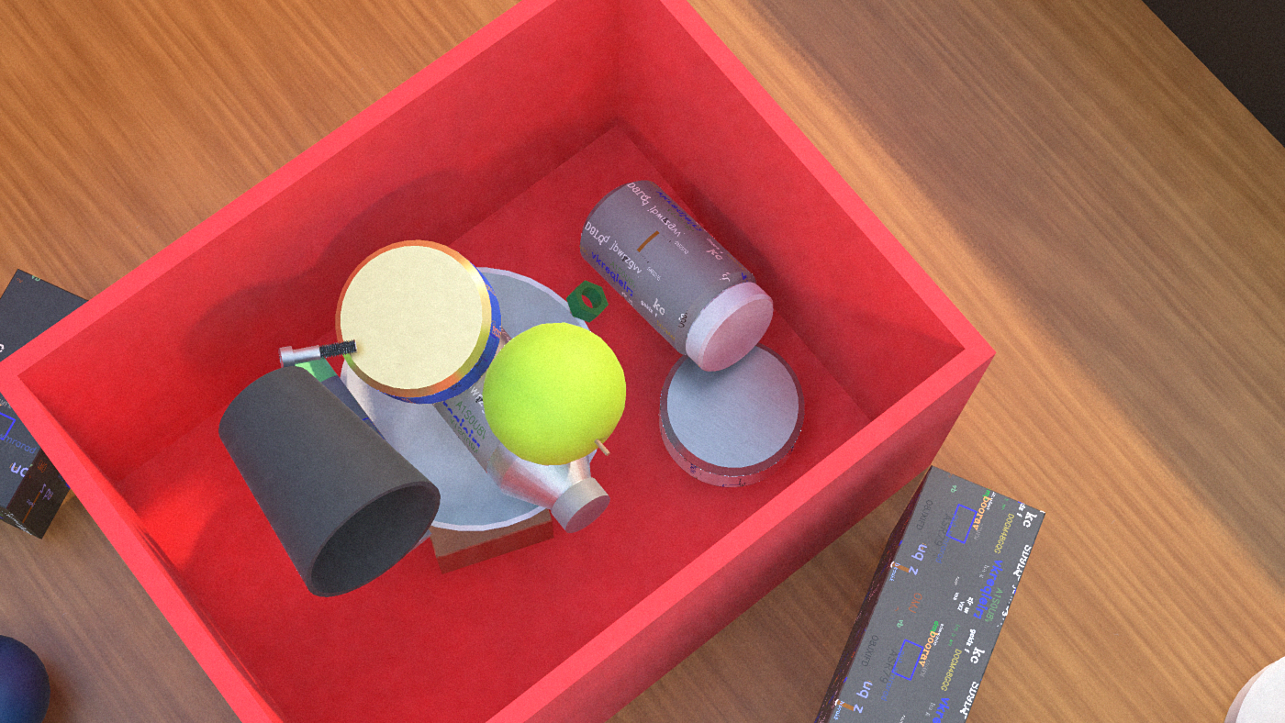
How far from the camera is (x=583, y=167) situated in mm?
1299

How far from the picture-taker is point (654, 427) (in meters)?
1.25

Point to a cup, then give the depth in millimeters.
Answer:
[326,481], 1015 millimeters

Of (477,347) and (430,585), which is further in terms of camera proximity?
(430,585)

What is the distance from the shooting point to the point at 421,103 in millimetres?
1085

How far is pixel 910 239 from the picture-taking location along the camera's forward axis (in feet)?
4.24

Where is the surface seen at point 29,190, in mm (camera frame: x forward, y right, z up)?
(1291, -380, 106)

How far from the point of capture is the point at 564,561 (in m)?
1.22

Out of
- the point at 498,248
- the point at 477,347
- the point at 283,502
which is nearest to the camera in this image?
the point at 283,502

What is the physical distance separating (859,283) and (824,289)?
0.189ft

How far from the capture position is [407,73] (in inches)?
51.95

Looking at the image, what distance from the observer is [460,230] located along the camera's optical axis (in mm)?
1274

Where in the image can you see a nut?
(595, 297)

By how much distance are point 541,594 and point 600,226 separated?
218mm

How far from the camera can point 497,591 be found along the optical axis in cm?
121.7

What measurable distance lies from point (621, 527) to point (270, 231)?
284mm

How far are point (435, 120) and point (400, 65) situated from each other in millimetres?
219

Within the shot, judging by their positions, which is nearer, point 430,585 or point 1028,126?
point 430,585

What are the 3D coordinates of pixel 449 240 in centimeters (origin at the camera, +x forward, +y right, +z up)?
(127.6, -11.8, 7.4)
